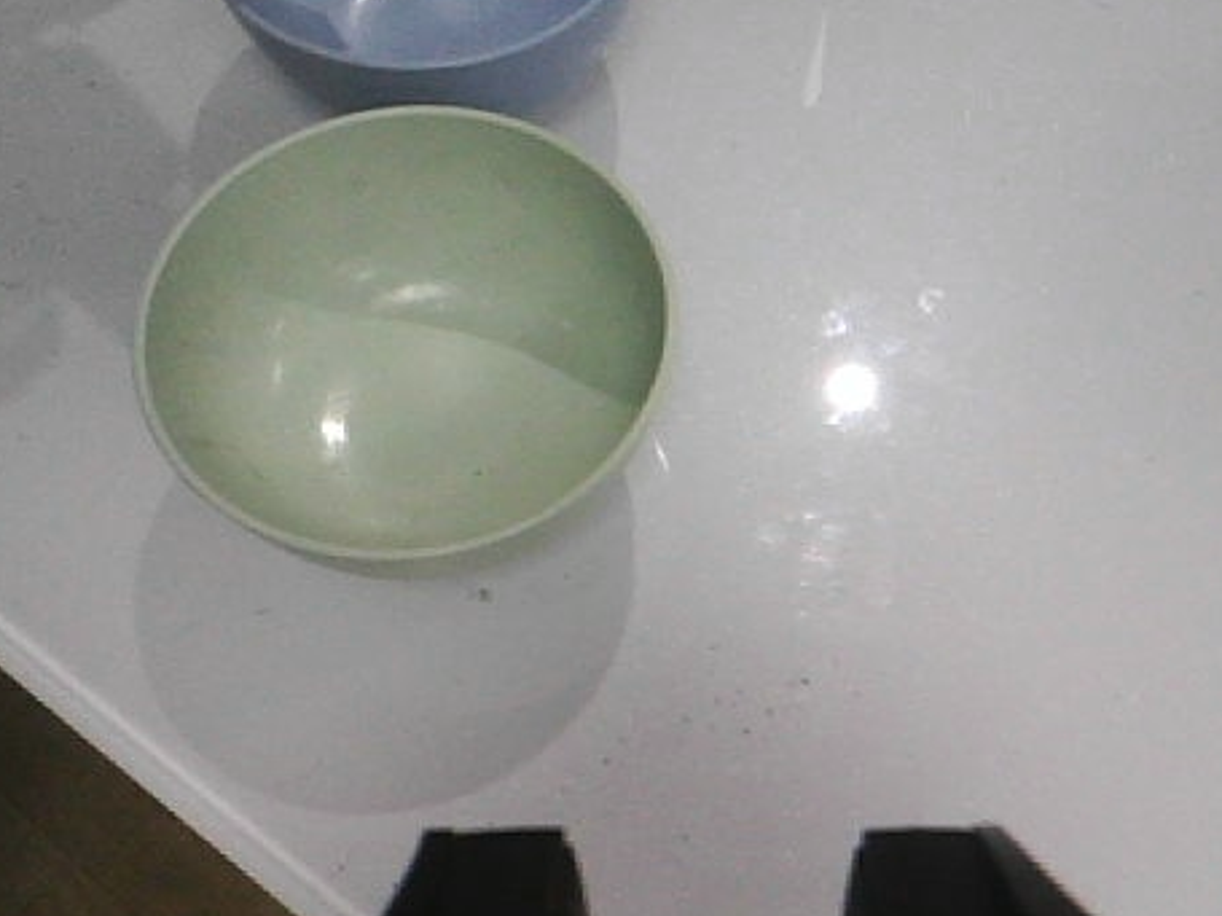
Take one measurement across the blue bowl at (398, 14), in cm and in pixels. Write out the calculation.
Actual size ≈ 9.9 cm
Opposite edges: (253, 37), (605, 37)
Apparent size = 605 - 253 = 352 px
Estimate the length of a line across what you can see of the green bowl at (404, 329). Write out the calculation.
Actual size ≈ 13.0 cm
Opposite edges: (139, 371), (668, 295)
Apparent size = √((668 - 139)² + (371 - 295)²) = 534 px
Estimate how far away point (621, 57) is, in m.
0.444
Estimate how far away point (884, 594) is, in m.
0.367
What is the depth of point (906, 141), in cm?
43.2
